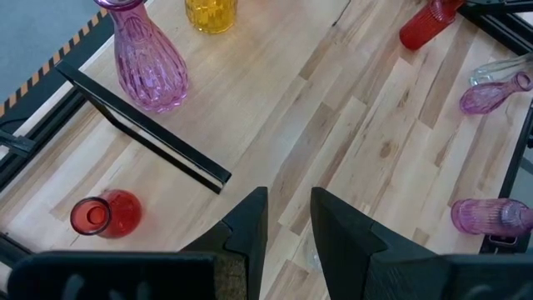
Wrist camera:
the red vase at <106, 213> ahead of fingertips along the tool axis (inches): 7
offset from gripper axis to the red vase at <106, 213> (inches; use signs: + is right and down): (-8, 5)
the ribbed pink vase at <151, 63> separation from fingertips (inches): 8
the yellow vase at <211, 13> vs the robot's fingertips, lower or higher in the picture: higher
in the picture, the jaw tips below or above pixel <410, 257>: above
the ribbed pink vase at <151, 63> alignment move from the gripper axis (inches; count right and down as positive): (-4, -2)
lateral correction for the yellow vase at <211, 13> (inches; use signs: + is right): -3
